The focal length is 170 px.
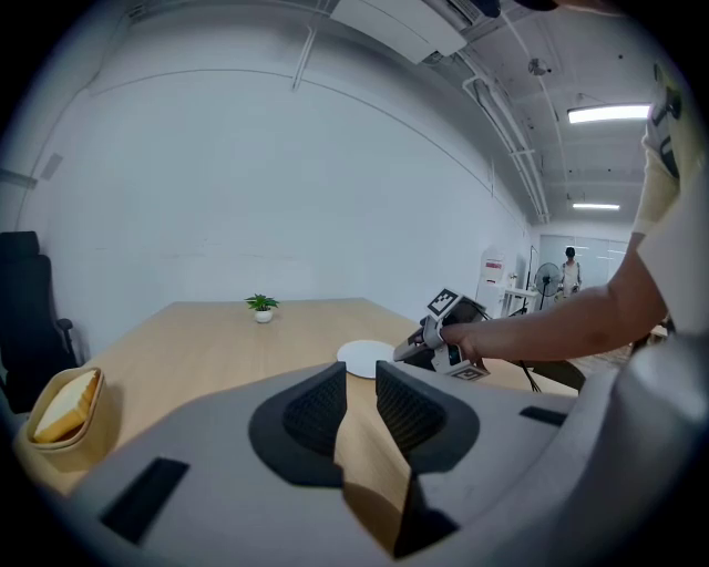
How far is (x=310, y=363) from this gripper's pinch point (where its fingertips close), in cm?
28.4

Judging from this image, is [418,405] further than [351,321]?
No

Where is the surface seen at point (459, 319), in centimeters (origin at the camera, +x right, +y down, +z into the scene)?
(18.3, 6.9, 27.2)

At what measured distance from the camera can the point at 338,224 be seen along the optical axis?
36.22 inches

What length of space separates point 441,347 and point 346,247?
0.802 m

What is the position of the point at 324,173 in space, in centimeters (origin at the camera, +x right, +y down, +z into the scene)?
(-18.8, -60.9, 83.7)

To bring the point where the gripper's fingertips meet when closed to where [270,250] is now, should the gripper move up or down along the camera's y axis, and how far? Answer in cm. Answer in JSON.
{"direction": "up", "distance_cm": 20.6}

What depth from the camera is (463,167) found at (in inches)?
58.92

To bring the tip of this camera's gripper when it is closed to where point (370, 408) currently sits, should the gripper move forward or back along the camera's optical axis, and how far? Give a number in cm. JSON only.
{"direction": "forward", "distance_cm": 12.3}

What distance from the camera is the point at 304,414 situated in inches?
2.66

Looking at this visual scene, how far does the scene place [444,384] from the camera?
68 millimetres

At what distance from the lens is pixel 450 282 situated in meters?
1.543

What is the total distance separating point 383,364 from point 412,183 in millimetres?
1384

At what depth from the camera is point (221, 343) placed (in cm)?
34.4

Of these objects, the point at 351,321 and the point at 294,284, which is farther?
the point at 294,284

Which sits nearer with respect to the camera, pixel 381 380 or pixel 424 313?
pixel 381 380

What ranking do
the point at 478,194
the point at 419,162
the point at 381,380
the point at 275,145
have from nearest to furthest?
the point at 381,380 → the point at 275,145 → the point at 419,162 → the point at 478,194

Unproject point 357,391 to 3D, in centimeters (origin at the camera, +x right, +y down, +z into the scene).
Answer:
(-0.1, 19.9, 26.9)

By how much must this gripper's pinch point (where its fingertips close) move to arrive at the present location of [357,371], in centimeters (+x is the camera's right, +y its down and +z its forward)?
(-0.9, 13.2, 20.9)

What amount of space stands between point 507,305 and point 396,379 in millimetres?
3453

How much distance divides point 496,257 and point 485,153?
5.447 feet

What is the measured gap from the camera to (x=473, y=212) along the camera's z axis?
165.3cm

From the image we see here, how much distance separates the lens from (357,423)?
0.201m

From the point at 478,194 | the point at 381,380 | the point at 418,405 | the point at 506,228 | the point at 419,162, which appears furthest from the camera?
the point at 506,228

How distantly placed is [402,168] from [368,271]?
0.824 m

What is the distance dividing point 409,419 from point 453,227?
5.809 ft

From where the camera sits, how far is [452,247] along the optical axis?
1.486m
